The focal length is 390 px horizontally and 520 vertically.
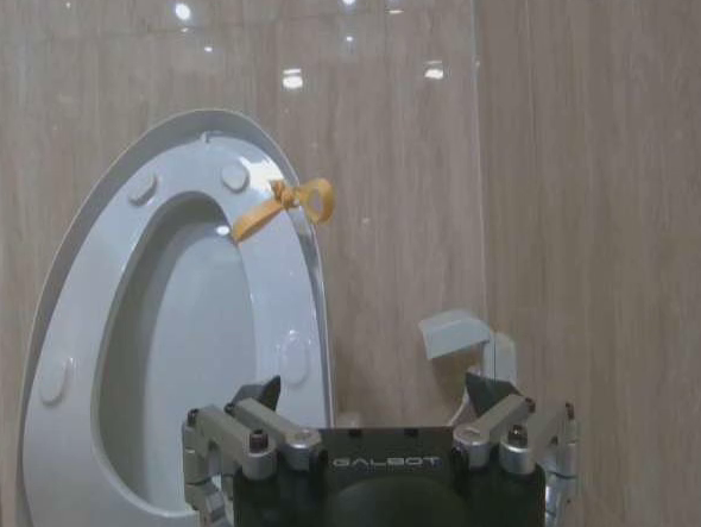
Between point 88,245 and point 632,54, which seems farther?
point 88,245

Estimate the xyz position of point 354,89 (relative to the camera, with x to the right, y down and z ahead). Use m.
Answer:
(0.009, -0.273, 0.812)

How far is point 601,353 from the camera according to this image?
45.2 cm

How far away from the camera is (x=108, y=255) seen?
51.5 centimetres

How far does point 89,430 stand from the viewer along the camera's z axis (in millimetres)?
450

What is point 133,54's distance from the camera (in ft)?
2.770

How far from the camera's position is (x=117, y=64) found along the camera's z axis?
2.771 feet

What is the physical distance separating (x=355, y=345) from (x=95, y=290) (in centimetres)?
44.4

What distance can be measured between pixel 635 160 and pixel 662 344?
0.473 feet

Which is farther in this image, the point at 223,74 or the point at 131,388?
the point at 223,74

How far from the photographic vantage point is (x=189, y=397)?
515mm

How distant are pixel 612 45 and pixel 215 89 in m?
0.714

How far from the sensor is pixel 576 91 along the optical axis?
50.3 cm

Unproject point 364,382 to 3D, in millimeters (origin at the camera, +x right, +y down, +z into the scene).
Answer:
(27, 177, 763)

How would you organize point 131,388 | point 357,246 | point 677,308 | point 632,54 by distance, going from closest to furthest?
point 677,308
point 632,54
point 131,388
point 357,246

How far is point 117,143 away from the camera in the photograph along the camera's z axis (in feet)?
2.730

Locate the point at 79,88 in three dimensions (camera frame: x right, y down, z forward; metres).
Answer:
(-0.587, -0.283, 0.846)

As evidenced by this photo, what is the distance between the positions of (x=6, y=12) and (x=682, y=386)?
127.4cm

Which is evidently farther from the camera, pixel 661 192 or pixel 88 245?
pixel 88 245

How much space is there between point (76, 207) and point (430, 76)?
2.550 feet

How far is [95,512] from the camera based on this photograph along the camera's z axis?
1.417 ft

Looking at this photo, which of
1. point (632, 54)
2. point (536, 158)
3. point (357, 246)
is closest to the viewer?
point (632, 54)

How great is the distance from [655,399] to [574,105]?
0.965ft
